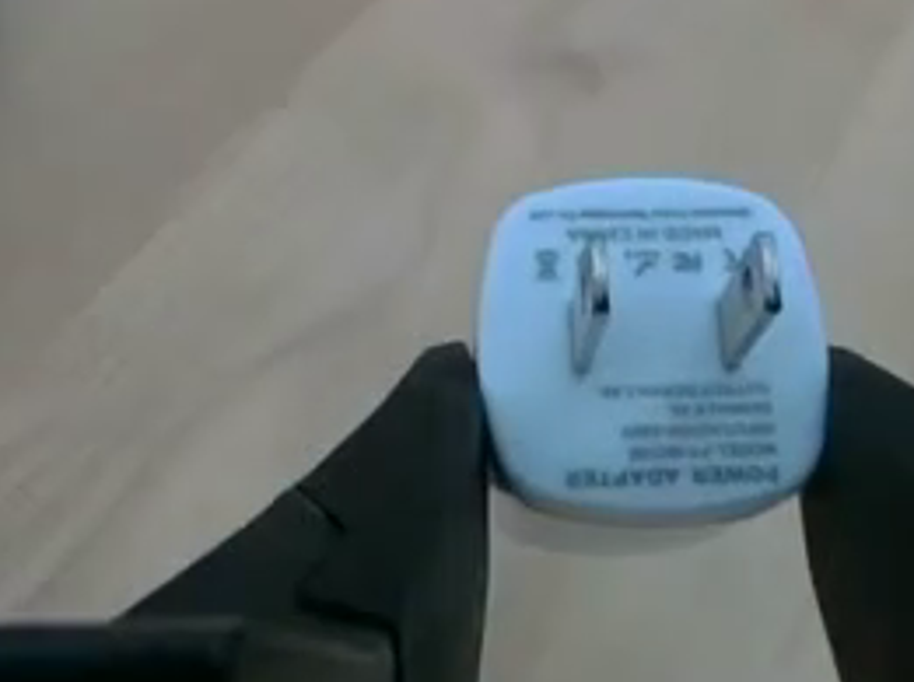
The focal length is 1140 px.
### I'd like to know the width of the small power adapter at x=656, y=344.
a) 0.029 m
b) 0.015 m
a)

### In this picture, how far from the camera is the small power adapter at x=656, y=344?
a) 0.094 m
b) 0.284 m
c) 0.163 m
a)

